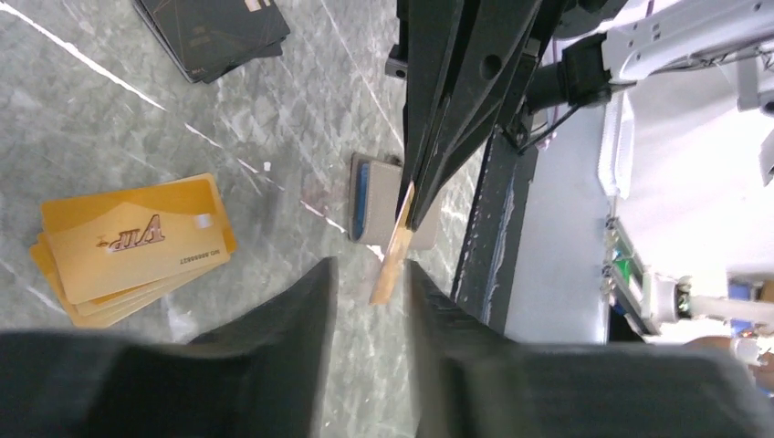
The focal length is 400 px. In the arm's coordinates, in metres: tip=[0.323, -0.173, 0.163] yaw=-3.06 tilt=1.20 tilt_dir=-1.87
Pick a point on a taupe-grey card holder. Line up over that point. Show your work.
Taupe-grey card holder: pixel (380, 198)
Going straight down, the gripper lands at: (214, 273)
Gap right in the picture ≈ 0.131 m
Gap up in the picture ≈ 0.069 m
Picture right, in the arm's axes = (cos(yaw), sin(yaw)) = (cos(-3.06), sin(-3.06)) = (-0.997, -0.082)
Picture up, in the arm's axes = (-sin(yaw), cos(yaw)) = (0.082, -0.997)
Move = gap right × picture right + gap up × picture up = 0.131 × (-0.997, -0.082) + 0.069 × (0.082, -0.997) = (-0.125, -0.080) m
Target = tip + move = (0.323, -0.173) + (-0.125, -0.080) = (0.198, -0.253) m
Distance to move = √((-0.125)² + (-0.080)²) = 0.148 m
Lined up to begin with (within 0.02 m)? 0.148 ≥ 0.02, so no
